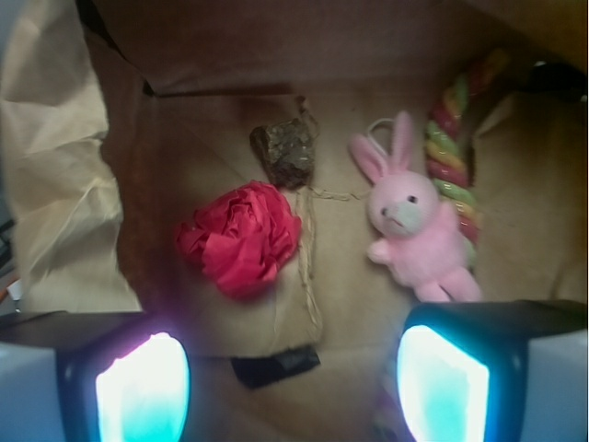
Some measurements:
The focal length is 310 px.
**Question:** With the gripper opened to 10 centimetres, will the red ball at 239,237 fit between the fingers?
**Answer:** yes

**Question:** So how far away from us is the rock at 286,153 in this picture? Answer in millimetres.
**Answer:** 150 millimetres

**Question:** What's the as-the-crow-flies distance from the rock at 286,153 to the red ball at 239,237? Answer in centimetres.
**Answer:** 4.9 centimetres

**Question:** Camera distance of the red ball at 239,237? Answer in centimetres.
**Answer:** 13.2 centimetres

